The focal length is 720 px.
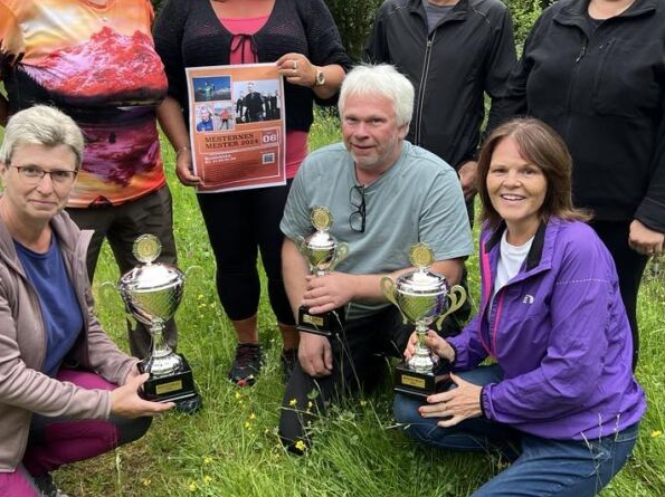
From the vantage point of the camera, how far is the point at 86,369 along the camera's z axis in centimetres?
284

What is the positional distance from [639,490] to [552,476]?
0.53 m

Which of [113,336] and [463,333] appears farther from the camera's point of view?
[113,336]

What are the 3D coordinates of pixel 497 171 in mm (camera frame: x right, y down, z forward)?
(558, -261, 2427)

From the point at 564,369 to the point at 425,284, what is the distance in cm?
53

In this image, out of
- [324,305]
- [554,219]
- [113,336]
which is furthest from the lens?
[113,336]

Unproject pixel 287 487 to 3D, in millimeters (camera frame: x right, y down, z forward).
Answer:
(-163, 875, 2690)

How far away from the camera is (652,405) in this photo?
3212 mm

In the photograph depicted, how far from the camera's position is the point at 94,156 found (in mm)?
2943

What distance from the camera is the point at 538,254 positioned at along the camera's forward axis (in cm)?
236

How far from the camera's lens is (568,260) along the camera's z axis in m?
2.32

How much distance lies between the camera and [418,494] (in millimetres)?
2692

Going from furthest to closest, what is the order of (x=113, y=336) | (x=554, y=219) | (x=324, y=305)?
(x=113, y=336) → (x=324, y=305) → (x=554, y=219)

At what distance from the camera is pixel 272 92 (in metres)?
3.12

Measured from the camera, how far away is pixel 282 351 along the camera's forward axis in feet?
12.3

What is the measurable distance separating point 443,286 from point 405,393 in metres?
0.44

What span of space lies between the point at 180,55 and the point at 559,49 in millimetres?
1639

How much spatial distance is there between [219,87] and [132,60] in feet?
1.23

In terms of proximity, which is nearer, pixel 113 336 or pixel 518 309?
pixel 518 309

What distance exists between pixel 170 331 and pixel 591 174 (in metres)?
1.99

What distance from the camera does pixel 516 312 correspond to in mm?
2438

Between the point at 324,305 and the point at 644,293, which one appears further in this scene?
the point at 644,293

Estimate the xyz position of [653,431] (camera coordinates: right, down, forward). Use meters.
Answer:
(1.29, 0.74, 2.92)
